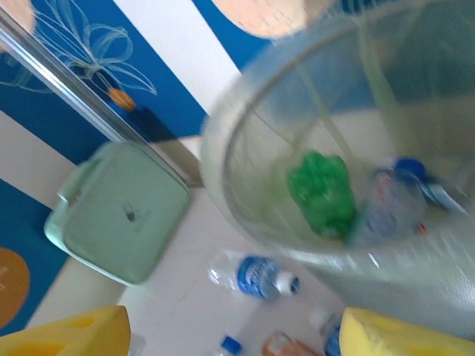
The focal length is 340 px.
Operator: To get the loose blue cap at 231,344 sharp after focusing on the green bottle at 324,191, would the focus have to move closer in?
(A) yes
(B) no
Robot: (B)
Operator: Sorting objects by depth in ascending order, with depth measured from the camera, which comes last, the green bottle at 324,191 or the loose blue cap at 231,344?
(A) the loose blue cap
(B) the green bottle
Robot: (A)
Operator: Which side edge of the image is the green bottle at 324,191 close to, left or right?
(A) left
(B) right
Robot: (B)
Operator: If something is placed just left of the green bottle at 324,191 in the picture, is it on the side of the green bottle at 324,191 that faces the loose blue cap at 231,344?
(A) no
(B) yes
Robot: (B)
